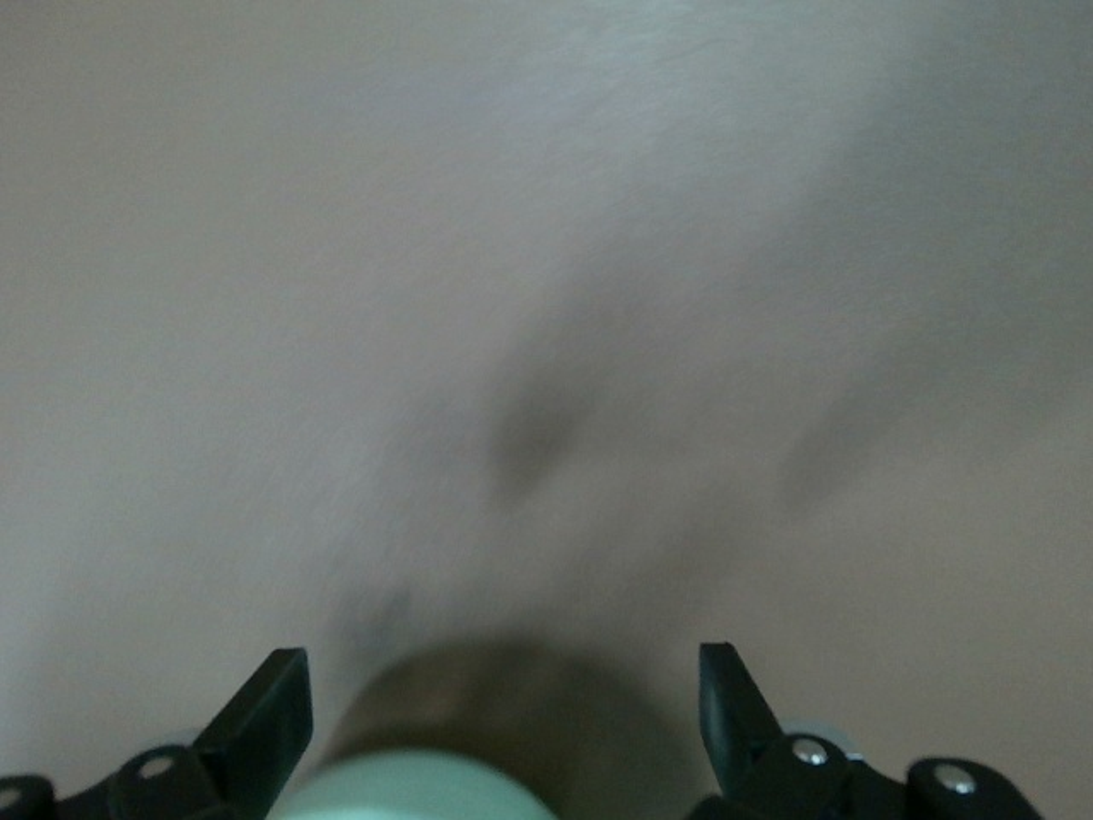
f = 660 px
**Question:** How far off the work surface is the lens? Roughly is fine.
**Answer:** around 8 inches

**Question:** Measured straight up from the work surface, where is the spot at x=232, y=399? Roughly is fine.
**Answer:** around 0 inches

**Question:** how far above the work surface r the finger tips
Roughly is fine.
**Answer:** around 2 inches

